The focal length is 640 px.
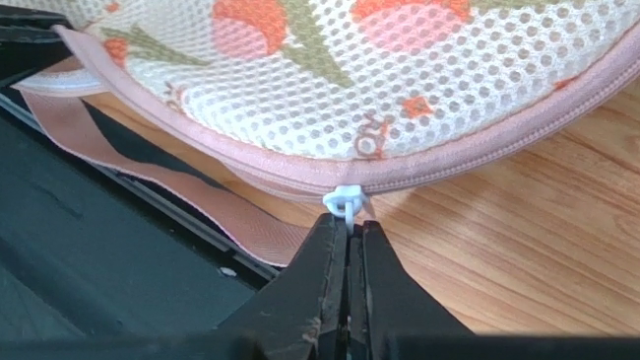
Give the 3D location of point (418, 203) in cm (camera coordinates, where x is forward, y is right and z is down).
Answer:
(20.4, 3.2, 0.8)

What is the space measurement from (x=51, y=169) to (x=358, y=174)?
198 millimetres

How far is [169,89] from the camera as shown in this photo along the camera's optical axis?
0.173 m

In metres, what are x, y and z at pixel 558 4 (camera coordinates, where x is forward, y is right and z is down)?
(0.125, 0.049, -0.036)

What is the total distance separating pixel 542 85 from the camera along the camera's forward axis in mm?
129

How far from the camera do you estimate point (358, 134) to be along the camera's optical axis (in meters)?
0.143

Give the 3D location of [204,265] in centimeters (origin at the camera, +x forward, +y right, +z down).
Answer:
(25.0, -4.4, 3.3)

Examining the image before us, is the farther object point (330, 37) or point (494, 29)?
point (330, 37)

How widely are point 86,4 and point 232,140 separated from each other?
0.088 metres

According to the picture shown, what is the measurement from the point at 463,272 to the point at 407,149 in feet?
0.244

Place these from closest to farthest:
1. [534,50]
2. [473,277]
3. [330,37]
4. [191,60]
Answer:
1. [534,50]
2. [330,37]
3. [191,60]
4. [473,277]

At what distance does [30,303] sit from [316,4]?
0.217m

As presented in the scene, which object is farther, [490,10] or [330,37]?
[330,37]

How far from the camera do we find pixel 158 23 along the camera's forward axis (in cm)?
19.0

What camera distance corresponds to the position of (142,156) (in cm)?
25.6

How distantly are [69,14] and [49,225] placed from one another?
11.7 centimetres

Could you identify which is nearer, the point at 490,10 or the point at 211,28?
the point at 490,10

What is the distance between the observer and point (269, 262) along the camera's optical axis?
8.87 inches

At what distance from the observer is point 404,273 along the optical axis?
0.354ft

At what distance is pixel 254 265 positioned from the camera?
0.240m

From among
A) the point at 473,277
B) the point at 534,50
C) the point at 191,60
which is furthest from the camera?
the point at 473,277

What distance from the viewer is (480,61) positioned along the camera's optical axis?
13.4cm

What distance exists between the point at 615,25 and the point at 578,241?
7.7cm
